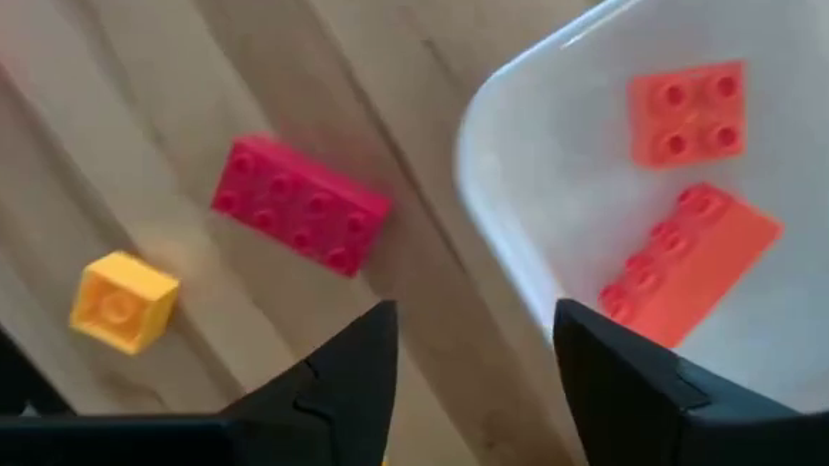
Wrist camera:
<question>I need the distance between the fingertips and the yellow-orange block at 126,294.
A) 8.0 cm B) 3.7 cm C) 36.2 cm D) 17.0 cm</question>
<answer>D) 17.0 cm</answer>
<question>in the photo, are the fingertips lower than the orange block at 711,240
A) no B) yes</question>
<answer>B) yes</answer>
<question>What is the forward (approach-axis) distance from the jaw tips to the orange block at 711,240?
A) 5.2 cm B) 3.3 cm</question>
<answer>A) 5.2 cm</answer>
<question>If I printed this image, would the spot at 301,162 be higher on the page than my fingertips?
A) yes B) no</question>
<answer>A) yes</answer>
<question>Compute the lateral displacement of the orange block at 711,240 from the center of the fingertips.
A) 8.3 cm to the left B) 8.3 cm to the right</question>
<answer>B) 8.3 cm to the right</answer>
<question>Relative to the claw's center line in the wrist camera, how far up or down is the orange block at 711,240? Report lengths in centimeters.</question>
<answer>0.1 cm up</answer>
